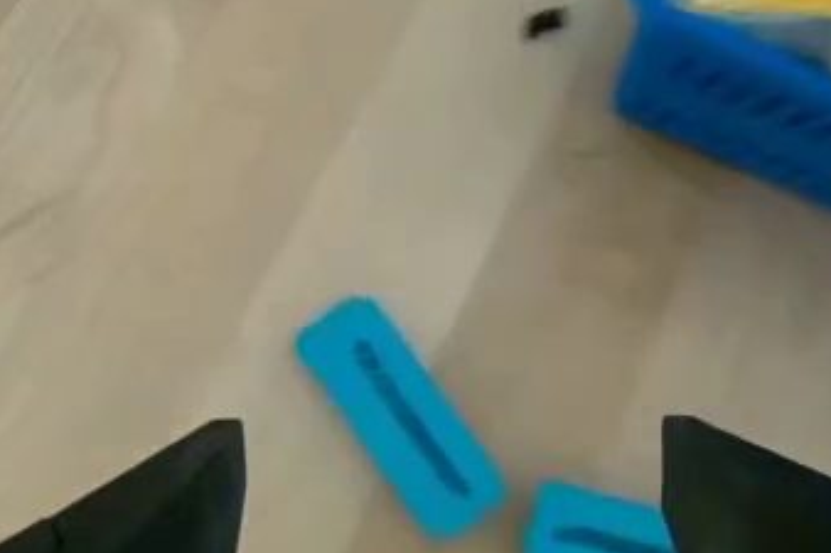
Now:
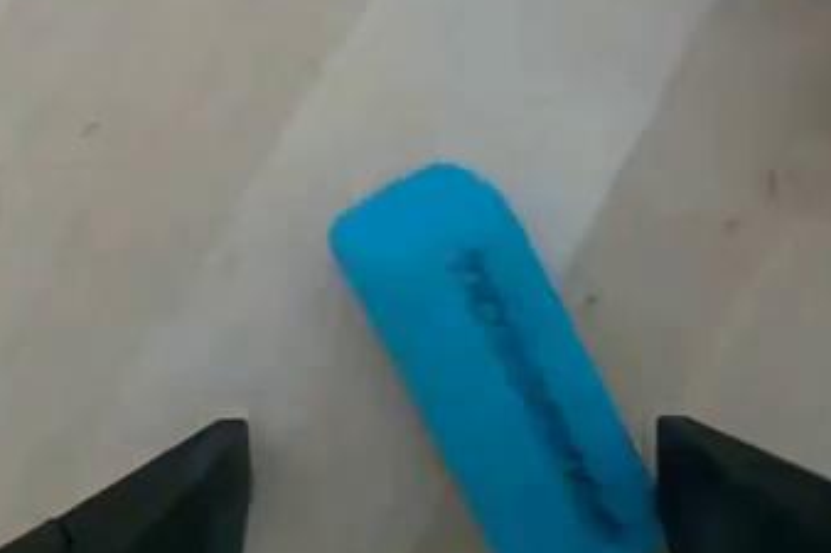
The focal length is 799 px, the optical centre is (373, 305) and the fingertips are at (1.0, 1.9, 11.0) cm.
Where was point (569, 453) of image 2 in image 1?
[436, 452]
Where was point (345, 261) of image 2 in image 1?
[303, 357]
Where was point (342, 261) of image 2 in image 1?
[302, 357]
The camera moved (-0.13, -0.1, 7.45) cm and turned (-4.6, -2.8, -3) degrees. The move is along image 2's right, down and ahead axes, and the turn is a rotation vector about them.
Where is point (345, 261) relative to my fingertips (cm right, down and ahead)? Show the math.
Match in image 1: (303, 357)
Lens distortion: too large to triangulate
Depth ≈ 10.3 cm
Right of the camera = (x - centre x) × depth / focal length = (345 - 373) × 10.3 / 799 = -0.4 cm
Down from the camera = (y - centre y) × depth / focal length = (261 - 305) × 10.3 / 799 = -0.6 cm
From the fingertips = (right, down, depth) - fingertips = (-0.4, -0.6, 10.3) - (1.0, 1.9, 11.0) = (-1.4, -2.5, -0.7) cm
Between the fingers? no
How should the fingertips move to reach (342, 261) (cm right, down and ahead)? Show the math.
Match in image 1: (302, 357)
Lens distortion: too large to triangulate
Depth ≈ 10.3 cm
Right of the camera = (x - centre x) × depth / focal length = (342 - 373) × 10.3 / 799 = -0.4 cm
Down from the camera = (y - centre y) × depth / focal length = (261 - 305) × 10.3 / 799 = -0.6 cm
From the fingertips = (right, down, depth) - fingertips = (-0.4, -0.6, 10.3) - (1.0, 1.9, 11.0) = (-1.4, -2.5, -0.7) cm
Between the fingers? no
